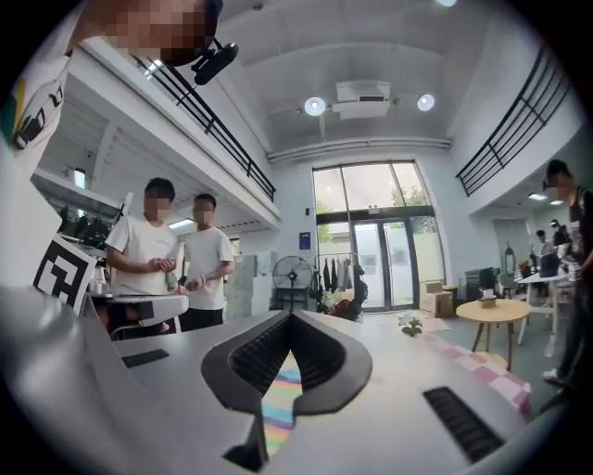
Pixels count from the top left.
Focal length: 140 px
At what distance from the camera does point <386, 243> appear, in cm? Approximately 325.5 cm.
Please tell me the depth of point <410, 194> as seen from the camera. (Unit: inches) Its depth is about 128.2 in.
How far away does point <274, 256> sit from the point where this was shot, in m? 3.647 m from the camera.
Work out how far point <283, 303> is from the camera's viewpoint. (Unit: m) 3.354 m or so.
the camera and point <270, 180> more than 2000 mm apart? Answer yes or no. Yes
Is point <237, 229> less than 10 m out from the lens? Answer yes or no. Yes
